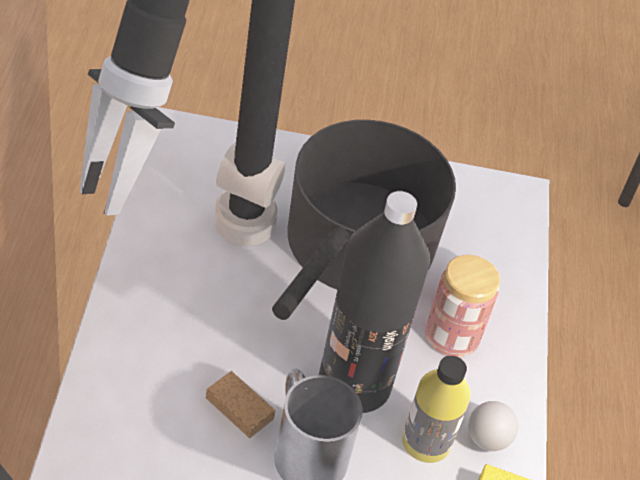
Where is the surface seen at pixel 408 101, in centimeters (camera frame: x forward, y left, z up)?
(295.5, -20.5, 32.0)

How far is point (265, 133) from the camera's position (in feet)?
4.893

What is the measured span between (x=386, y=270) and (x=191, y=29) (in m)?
1.847

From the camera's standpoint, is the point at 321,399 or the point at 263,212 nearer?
the point at 321,399

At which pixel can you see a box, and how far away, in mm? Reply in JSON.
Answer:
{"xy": [240, 404], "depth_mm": 1435}

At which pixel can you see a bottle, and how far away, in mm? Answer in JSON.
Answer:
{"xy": [376, 302], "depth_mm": 1320}

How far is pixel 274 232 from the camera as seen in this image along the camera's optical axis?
5.378 ft

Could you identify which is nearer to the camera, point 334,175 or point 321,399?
point 321,399

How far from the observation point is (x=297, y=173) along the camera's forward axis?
5.094 feet

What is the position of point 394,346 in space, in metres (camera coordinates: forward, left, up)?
(1.387, -0.081, -0.116)

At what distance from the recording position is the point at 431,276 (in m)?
1.625

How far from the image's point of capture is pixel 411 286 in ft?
4.297

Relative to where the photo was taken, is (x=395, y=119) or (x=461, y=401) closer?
(x=461, y=401)

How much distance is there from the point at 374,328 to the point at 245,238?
12.10 inches

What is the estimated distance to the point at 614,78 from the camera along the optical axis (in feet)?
10.197

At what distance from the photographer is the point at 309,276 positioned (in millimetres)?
1424

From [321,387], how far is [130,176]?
39.3 centimetres

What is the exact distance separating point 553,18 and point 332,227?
1.896 m

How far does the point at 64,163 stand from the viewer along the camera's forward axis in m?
2.685
